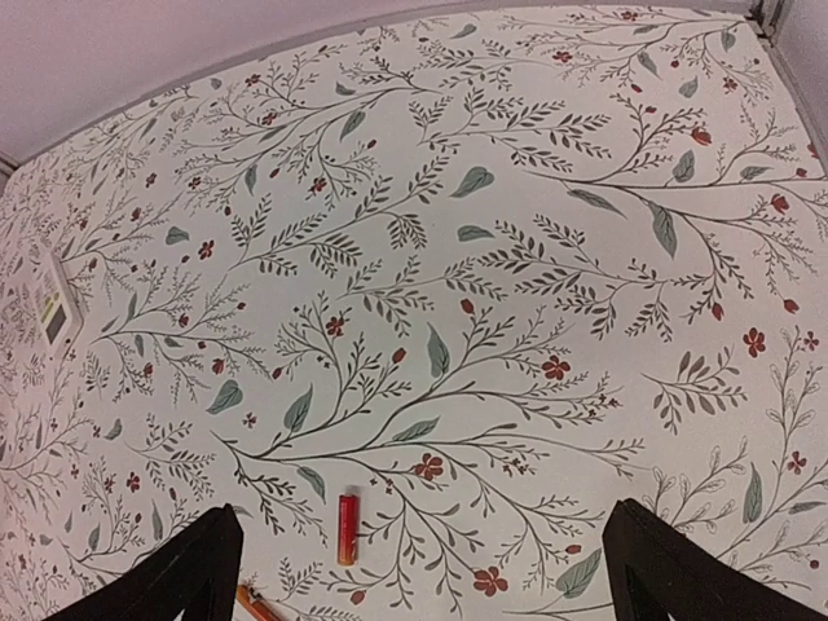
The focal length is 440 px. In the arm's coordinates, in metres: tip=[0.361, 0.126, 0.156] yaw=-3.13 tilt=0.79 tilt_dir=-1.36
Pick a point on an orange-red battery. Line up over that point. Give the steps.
Orange-red battery: at (349, 503)
Going straight down, the gripper lands at: (474, 490)
Offset right in the picture ≈ -0.071 m
Offset up in the picture ≈ -0.007 m
Picture right, in the arm's axes = (cos(yaw), sin(yaw)) = (cos(-3.13), sin(-3.13)) = (-1.000, -0.012)
Picture up, in the arm's axes = (-sin(yaw), cos(yaw)) = (0.012, -1.000)
Move = offset right · picture right + offset up · picture up = -0.071 · (-1.000, -0.012) + (-0.007) · (0.012, -1.000) = (0.071, 0.008) m
New position = tip + move = (0.361, 0.126) + (0.071, 0.008) = (0.432, 0.134) m
Distance to move = √(0.071² + 0.008²) = 0.071 m
Lined up before moving (within 0.02 m)? 0.071 ≥ 0.02, so no
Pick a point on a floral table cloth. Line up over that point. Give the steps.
Floral table cloth: at (479, 271)
Going straight down, the gripper lands at: (474, 490)
Offset right in the picture ≈ 0.010 m
Offset up in the picture ≈ 0.129 m
Picture right, in the arm's axes = (cos(yaw), sin(yaw)) = (cos(-3.13), sin(-3.13)) = (-1.000, -0.012)
Picture up, in the arm's axes = (-sin(yaw), cos(yaw)) = (0.012, -1.000)
Move = offset right · picture right + offset up · picture up = 0.010 · (-1.000, -0.012) + 0.129 · (0.012, -1.000) = (-0.008, -0.129) m
New position = tip + move = (0.361, 0.126) + (-0.008, -0.129) = (0.353, -0.003) m
Distance to move = √((-0.008)² + (-0.129)²) = 0.129 m
Lined up before moving (within 0.02 m)? 0.129 ≥ 0.02, so no
